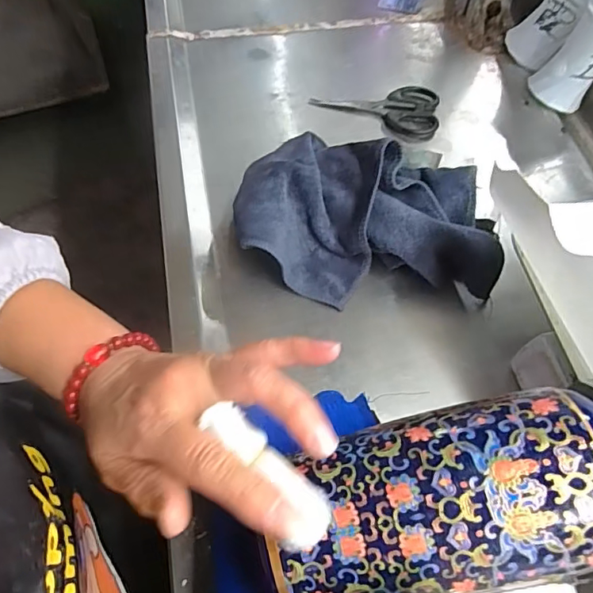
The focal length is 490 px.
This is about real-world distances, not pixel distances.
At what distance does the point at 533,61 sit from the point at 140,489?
0.620 metres

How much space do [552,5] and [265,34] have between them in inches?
12.33

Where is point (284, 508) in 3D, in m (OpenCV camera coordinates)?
(-0.005, 0.084, 0.187)

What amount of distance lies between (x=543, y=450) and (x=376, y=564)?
0.085 m

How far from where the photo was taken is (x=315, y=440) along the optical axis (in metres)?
0.210

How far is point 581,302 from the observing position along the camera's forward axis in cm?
28.6

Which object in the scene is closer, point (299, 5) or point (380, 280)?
point (380, 280)

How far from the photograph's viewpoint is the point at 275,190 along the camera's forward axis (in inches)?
16.30

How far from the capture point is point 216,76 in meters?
0.596

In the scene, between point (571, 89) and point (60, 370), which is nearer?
point (60, 370)

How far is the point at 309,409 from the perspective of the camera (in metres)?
0.213

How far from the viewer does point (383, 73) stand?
0.603m

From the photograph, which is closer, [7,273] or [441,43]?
[7,273]

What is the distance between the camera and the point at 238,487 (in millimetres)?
189

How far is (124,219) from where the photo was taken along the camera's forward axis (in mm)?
1253

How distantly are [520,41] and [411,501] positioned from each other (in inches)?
22.79

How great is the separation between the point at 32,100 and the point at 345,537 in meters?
1.588

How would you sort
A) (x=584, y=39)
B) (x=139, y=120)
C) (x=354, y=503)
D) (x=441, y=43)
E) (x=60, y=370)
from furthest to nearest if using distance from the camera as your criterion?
(x=139, y=120) > (x=441, y=43) > (x=584, y=39) > (x=60, y=370) > (x=354, y=503)

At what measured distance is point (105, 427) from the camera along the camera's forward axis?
22.7 cm

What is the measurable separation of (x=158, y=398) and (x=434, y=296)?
0.918 feet

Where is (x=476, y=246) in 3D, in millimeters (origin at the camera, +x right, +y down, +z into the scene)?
(138, -37, 394)

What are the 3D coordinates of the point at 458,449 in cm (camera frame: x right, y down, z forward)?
(7.1, 6.8, 21.6)

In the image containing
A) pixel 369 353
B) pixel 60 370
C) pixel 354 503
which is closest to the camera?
pixel 354 503
